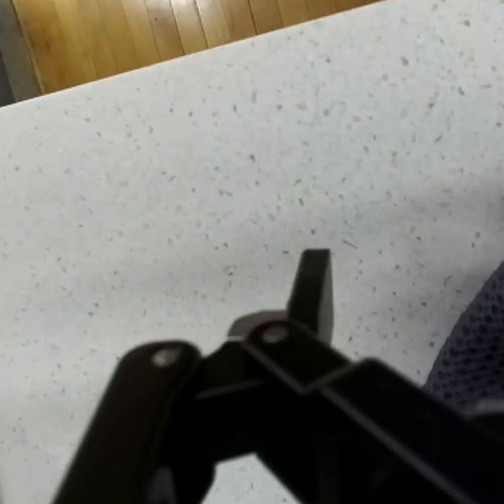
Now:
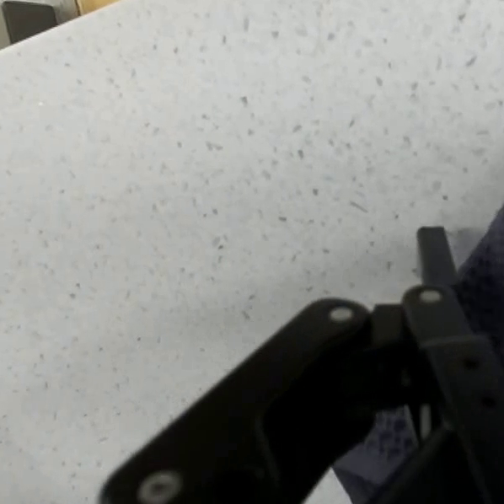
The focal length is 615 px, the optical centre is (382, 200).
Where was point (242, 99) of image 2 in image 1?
[250, 157]
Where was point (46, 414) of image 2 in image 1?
[63, 415]
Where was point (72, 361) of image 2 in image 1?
[89, 369]
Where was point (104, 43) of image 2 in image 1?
[123, 103]
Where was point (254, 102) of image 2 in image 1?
[260, 159]
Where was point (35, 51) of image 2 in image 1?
[55, 106]
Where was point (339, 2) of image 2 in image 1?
[333, 86]
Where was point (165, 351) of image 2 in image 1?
hidden
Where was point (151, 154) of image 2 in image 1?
[167, 197]
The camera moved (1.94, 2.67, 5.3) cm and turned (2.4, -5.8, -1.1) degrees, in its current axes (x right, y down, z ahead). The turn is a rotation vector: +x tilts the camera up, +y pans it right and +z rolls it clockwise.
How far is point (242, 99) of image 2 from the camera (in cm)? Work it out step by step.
Same point in image 1: (250, 157)
Lens distortion: small
Without the rotation = (250, 157) rotated by (-2.4, 5.8, 1.1) degrees = (315, 181)
Parallax in y = 181 - 99 = 82 px
Pixels from centre = 181 - 200 = -19 px
Depth = (focal length * move down - pixels from centre * move ahead) / parallax = (615 * 2.67 - (-19) * 5.3) / 82 = (1642.05 - (-100.7)) / 82 = 1742.75 / 82 = 21.3 cm
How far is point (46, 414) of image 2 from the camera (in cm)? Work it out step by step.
Same point in image 1: (63, 415)
Lens distortion: small
Without the rotation = (63, 415) rotated by (-2.4, 5.8, 1.1) degrees = (130, 428)
Parallax in x = 130 - 46 = 84 px
Pixels from centre = 130 - 382 = -252 px
Depth = (focal length * move right - pixels from centre * move ahead) / parallax = (615 * 1.94 - (-252) * 5.3) / 84 = (1193.1 - (-1335.6)) / 84 = 2528.7 / 84 = 30.1 cm
